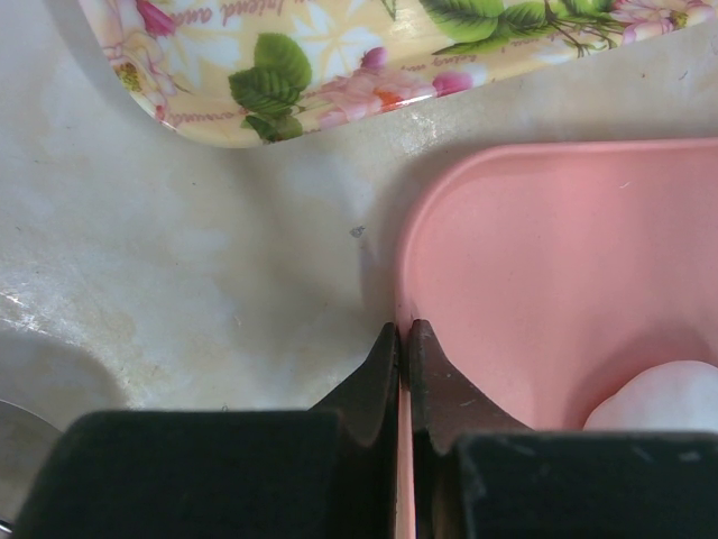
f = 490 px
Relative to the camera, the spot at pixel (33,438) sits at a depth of 5.0 inches.
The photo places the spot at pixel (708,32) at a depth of 6.1 inches.
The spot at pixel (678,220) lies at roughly 6.6 inches from the camera.
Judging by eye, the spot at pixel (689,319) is 7.2 inches from the camera.
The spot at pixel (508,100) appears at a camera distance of 5.6 inches.
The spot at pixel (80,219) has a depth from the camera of 4.8 inches.
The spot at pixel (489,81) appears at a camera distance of 4.8 inches.
